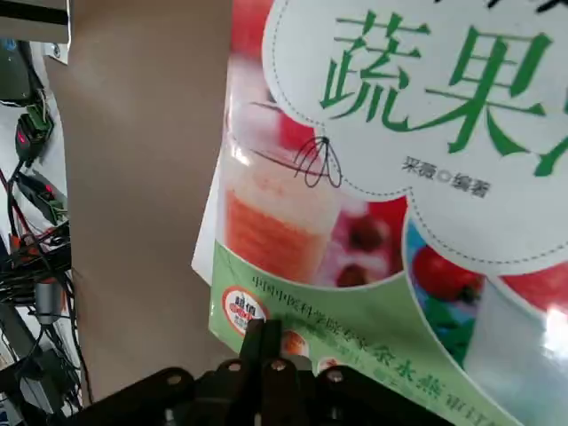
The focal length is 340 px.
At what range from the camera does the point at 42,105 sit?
357mm

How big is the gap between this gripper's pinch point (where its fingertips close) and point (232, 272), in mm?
33

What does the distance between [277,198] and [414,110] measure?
0.060 m

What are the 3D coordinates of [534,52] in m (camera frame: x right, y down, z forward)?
(0.059, -0.038, 0.080)

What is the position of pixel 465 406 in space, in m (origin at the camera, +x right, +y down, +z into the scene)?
(0.060, 0.064, 0.113)

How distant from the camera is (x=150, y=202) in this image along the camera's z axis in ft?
0.916

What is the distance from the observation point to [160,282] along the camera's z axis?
1.012 feet

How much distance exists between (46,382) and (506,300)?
700 mm

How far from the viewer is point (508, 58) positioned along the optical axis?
8.3 centimetres

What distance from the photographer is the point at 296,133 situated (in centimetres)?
12.2

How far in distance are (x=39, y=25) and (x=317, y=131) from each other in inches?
10.17

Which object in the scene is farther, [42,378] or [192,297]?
[42,378]

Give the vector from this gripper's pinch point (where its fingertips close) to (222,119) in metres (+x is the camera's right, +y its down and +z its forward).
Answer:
(-0.030, -0.113, 0.054)

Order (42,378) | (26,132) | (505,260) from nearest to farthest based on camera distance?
1. (505,260)
2. (26,132)
3. (42,378)

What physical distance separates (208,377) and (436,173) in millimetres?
91

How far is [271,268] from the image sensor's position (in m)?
0.147

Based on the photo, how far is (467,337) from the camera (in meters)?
0.107

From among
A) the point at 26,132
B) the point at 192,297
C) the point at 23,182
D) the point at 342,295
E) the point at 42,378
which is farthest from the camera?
the point at 42,378

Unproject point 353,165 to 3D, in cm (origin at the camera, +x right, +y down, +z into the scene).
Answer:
(2.3, -1.6, 11.3)

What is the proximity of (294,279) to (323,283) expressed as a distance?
0.014 meters

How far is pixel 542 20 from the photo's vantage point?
0.078 metres

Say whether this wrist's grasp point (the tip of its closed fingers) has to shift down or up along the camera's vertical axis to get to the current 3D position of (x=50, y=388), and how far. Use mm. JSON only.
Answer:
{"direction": "down", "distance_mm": 232}

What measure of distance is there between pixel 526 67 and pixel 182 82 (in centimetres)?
19.2

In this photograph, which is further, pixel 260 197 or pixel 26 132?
pixel 26 132

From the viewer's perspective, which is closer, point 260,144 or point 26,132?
point 260,144

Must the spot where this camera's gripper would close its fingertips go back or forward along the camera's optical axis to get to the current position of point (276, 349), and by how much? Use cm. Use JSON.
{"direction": "back", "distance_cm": 3.2}

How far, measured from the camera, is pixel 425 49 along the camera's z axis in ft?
0.304
